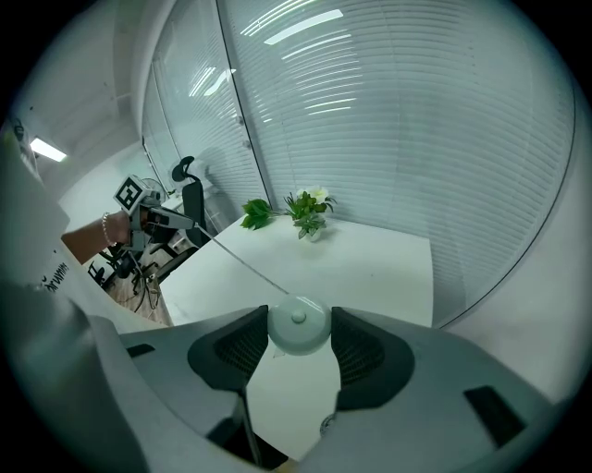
1. Tell me: point (276, 264) or point (217, 129), which is nearer the camera?
Point (276, 264).
2. camera to point (321, 131) distance pls
37.9 cm.
3. Depth estimate for point (305, 285), please.
34.1 cm.
